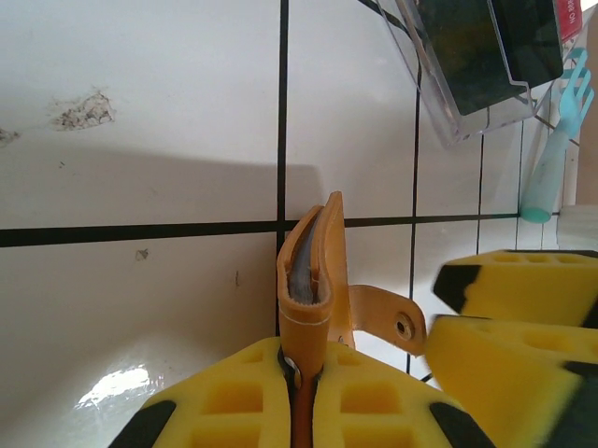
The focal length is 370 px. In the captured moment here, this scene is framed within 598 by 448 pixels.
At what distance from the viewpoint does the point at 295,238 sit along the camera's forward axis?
0.345ft

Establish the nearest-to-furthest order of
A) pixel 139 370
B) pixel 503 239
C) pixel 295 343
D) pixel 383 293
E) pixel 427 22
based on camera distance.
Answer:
pixel 295 343
pixel 139 370
pixel 383 293
pixel 427 22
pixel 503 239

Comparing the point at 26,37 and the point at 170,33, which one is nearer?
the point at 26,37

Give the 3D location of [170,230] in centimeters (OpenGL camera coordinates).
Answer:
(-3.7, -0.1, -10.7)

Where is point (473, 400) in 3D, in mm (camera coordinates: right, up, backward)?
(47, -46, -97)

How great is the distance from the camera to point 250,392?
0.235 feet

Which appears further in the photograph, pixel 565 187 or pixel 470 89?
pixel 565 187

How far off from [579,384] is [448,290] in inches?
3.21

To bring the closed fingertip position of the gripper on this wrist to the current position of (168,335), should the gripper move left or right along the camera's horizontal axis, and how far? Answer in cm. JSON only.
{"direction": "left", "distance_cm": 3.9}

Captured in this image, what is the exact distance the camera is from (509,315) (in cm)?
15.0

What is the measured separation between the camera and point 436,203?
226 mm

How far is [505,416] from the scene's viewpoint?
88 millimetres

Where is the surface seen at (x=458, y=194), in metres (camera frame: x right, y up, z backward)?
(0.108, 0.021, -0.248)

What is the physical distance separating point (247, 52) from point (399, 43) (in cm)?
10.0

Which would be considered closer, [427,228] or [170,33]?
[170,33]

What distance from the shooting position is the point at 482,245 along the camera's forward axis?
28.4 cm

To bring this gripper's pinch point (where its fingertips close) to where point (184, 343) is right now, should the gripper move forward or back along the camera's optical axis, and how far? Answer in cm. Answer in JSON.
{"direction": "forward", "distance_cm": 1.9}

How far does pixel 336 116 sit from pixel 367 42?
0.139ft

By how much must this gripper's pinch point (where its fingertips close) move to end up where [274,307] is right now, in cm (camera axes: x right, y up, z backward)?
(-1.0, 0.4, -4.4)

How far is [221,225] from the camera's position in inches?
4.70

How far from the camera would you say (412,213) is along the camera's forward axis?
206mm

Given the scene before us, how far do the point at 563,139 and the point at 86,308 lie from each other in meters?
0.440

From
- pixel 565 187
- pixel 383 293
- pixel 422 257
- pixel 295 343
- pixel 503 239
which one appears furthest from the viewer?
pixel 565 187

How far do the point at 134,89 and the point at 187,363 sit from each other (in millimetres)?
81

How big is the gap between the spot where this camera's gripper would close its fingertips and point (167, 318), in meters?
0.043

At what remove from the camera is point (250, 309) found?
0.130 meters

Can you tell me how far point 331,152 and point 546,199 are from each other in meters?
0.283
